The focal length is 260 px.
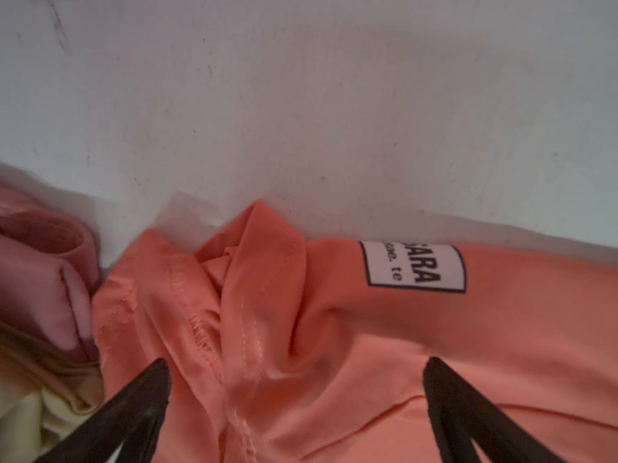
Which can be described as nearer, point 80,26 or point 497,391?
point 80,26

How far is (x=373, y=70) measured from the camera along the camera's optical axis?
0.290 ft

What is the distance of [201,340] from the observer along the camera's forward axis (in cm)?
9.9

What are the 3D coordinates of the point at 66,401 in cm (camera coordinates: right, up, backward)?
(-9.7, -6.4, -9.9)

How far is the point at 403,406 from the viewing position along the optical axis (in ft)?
0.340

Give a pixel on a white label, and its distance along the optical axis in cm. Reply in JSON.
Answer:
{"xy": [415, 266], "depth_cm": 9.7}

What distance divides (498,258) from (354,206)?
2.22 inches

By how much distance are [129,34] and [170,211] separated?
0.061m

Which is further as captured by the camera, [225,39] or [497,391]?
[497,391]

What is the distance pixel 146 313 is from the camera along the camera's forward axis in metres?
0.101

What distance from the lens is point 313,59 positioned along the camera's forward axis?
3.47 inches

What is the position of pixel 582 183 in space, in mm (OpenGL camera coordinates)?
(95, 16, -95)

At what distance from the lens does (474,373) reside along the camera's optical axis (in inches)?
4.10

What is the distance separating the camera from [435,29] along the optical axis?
8.4cm

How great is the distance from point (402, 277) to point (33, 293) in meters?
0.139

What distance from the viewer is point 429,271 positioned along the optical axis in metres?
0.097

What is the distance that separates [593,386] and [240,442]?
14.1 cm
